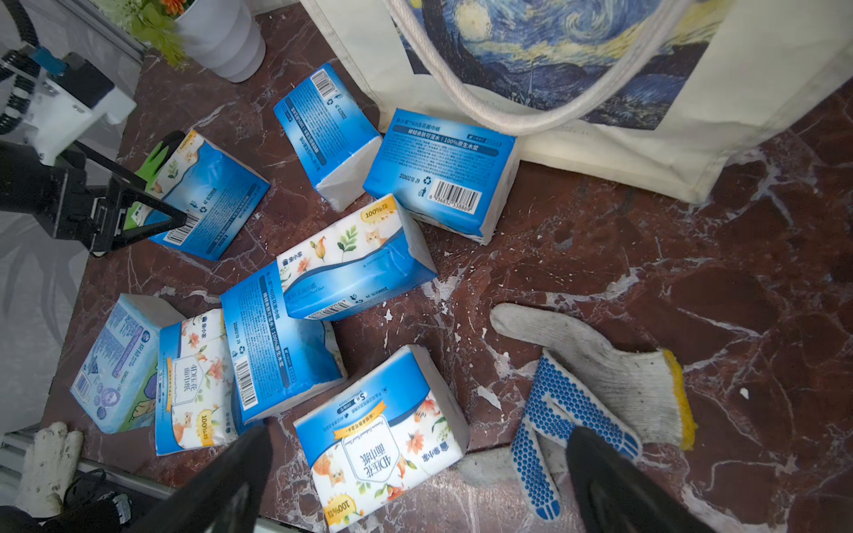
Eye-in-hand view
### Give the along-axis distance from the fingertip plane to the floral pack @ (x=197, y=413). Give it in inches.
5.9 inches

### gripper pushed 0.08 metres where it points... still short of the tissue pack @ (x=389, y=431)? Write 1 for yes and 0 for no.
1

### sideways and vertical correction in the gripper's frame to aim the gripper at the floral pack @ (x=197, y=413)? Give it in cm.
Left 22.8 centimetres and down 17.5 centimetres

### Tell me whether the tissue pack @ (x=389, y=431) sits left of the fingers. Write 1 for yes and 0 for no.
1

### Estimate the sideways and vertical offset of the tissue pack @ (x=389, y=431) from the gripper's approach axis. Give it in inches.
Left 0.9 inches and down 5.3 inches

